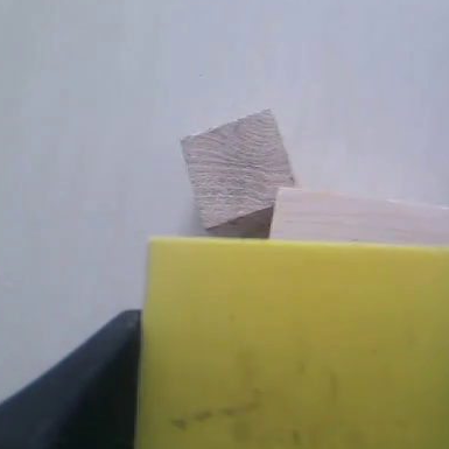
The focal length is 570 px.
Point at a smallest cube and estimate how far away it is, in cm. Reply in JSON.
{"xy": [238, 161], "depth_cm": 28.1}
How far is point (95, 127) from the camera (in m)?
0.348
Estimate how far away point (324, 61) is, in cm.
34.3
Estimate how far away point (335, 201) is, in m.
0.245
